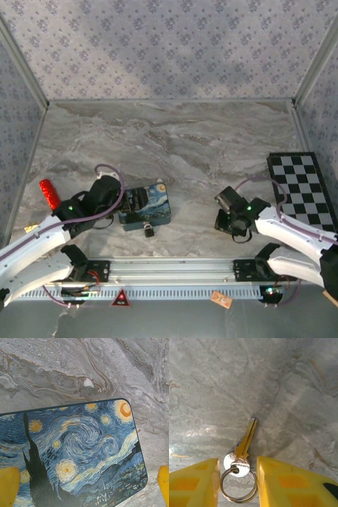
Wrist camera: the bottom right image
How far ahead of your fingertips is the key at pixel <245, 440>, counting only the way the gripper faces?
Close to 0.008 m.
